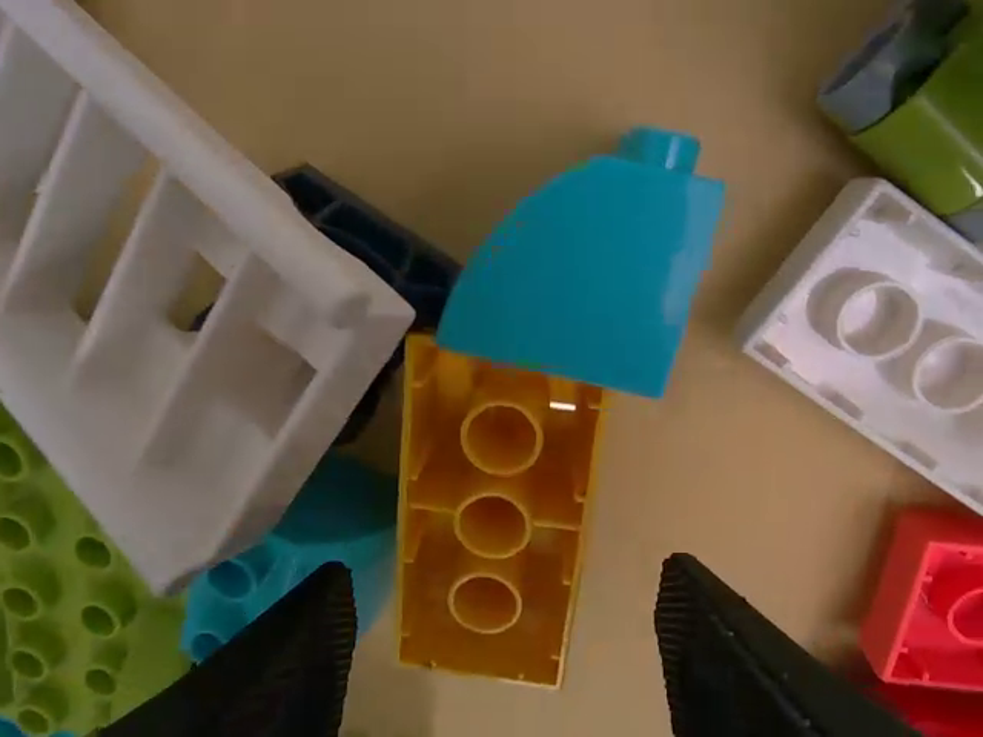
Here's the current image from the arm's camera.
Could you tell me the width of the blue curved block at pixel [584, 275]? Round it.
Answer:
Best guess: 3 centimeters.
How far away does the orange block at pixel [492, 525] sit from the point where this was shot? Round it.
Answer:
Depth: 11 centimeters.
